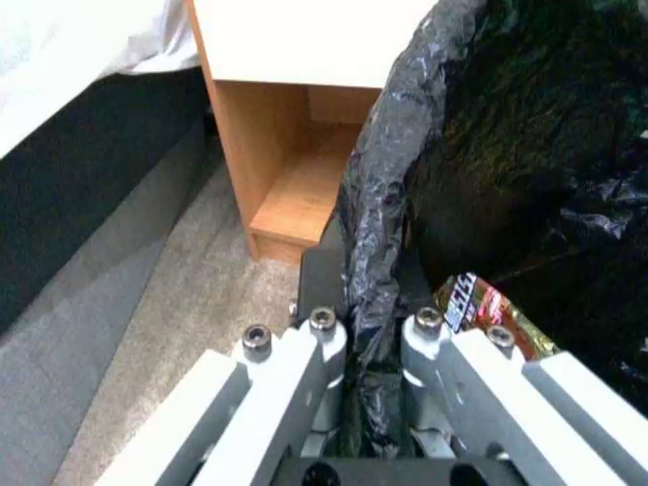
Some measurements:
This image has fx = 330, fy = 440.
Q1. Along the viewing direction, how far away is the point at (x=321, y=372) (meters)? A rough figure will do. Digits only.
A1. 0.09

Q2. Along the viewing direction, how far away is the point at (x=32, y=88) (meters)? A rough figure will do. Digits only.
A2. 0.30

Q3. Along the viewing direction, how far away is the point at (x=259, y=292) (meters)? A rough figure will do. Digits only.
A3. 0.59

